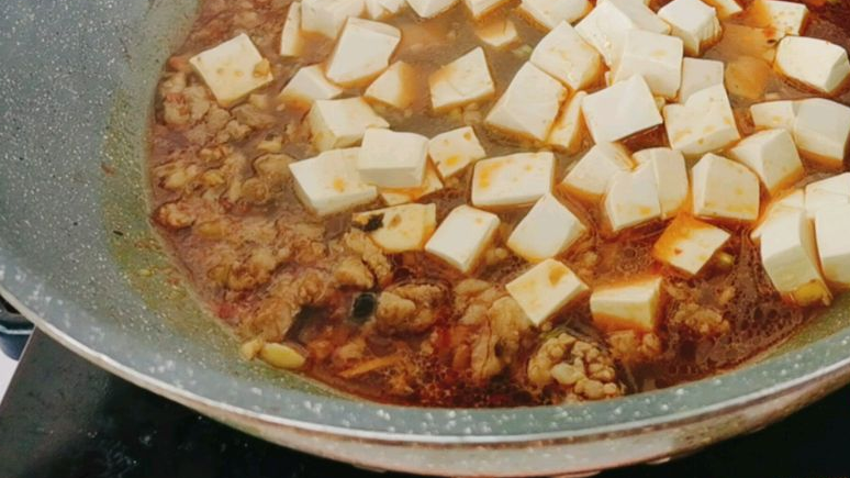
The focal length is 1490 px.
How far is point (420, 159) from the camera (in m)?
0.456
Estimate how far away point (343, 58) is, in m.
0.491
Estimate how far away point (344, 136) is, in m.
0.465
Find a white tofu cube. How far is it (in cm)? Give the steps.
Position in the image: (793, 257)
Endpoints: (780, 212), (808, 303)
Size in pixels = sqrt((808 - 780)^2 + (303 - 212)^2) = 95 px
True size: about 2.7 cm
Depth = focal length * true size / size in pixels = 1490 * 2.7 / 95 = 42.3 cm
